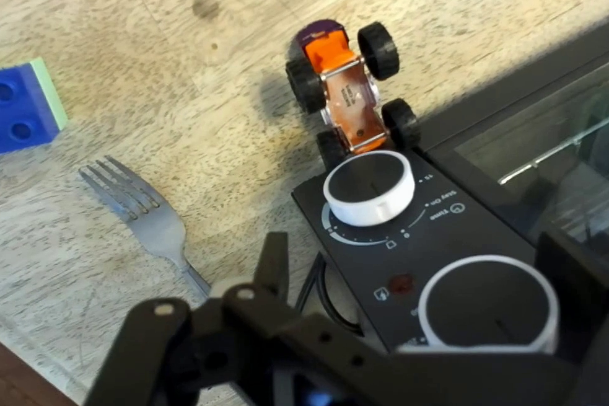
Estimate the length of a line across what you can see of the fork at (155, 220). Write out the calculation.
Actual span ≈ 2.7 cm
Edges: (137, 238), (170, 206)
Span in pixels = √((170 − 137)² + (238 − 206)²) = 46 px
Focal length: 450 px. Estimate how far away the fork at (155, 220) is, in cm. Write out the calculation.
Depth = focal length × actual span ÷ span in pixels = 450 × 2.7 ÷ 46 = 26.4 cm
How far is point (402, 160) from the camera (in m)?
0.215
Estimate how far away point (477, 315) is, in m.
0.144
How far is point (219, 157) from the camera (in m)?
0.261
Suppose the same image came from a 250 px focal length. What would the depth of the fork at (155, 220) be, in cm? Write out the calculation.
Depth = focal length × actual span ÷ span in pixels = 250 × 2.7 ÷ 46 = 14.7 cm
